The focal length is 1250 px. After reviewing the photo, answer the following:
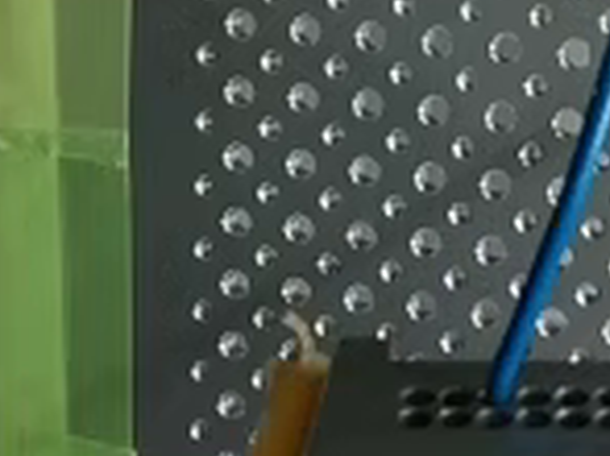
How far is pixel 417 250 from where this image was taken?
0.374m

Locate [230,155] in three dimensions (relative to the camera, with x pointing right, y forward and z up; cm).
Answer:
(-2.2, 38.9, 2.2)

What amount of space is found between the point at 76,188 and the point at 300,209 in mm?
73

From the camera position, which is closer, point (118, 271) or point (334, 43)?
point (334, 43)

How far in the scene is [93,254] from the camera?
40.9 cm

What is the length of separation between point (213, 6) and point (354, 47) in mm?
44

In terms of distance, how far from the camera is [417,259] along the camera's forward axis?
0.374 meters

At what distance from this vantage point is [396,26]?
0.362m

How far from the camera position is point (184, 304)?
0.403 m

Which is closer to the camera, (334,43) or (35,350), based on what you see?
(334,43)

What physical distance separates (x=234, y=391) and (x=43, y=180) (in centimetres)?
8.9

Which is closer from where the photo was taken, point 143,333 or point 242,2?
point 242,2

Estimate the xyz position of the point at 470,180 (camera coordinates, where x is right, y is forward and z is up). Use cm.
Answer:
(4.8, 36.4, 1.4)

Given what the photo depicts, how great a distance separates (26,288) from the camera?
42.0 cm

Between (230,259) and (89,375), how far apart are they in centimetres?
6.4

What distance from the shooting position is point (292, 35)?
0.373 meters

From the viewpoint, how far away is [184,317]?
1.324 ft
